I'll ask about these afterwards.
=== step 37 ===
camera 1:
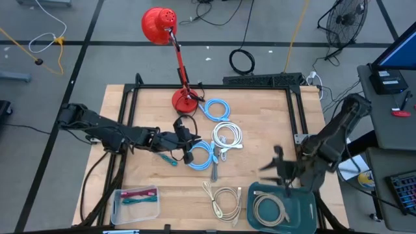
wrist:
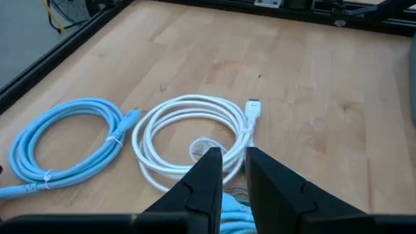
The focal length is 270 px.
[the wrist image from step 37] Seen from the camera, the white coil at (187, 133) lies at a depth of 351 mm.
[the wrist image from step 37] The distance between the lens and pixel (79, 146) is 342 mm.
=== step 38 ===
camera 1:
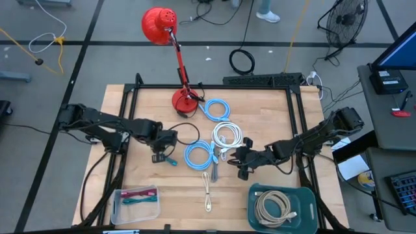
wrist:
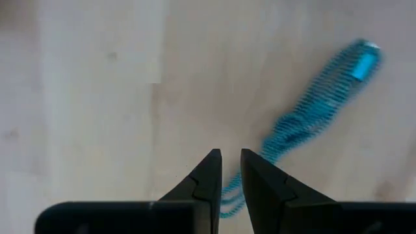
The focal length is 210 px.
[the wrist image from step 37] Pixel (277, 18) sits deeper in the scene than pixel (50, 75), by 103 mm.
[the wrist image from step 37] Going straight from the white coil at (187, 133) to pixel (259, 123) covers 96 mm.
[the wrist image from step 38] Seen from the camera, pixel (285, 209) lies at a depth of 56 mm.
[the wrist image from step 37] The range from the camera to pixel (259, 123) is 359 mm.
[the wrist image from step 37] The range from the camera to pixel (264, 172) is 82 mm.
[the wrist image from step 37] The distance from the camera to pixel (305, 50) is 467 mm.
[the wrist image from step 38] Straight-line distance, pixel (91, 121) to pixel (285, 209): 166 mm.
